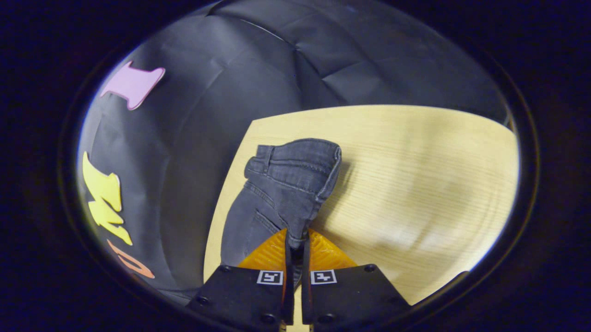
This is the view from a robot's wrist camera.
**How far from the camera would you say the spot at pixel (285, 94) is? Roughly is fine.**
51 cm

**Tell me the distance from the camera to the spot at pixel (189, 128). Roughly is fine.**
34 cm

**Between the spot at pixel (380, 207) and the spot at pixel (281, 59), which is nearer the lens?**
the spot at pixel (380, 207)

**Find the depth of the spot at pixel (406, 150). Roughly is fine.**
11 cm

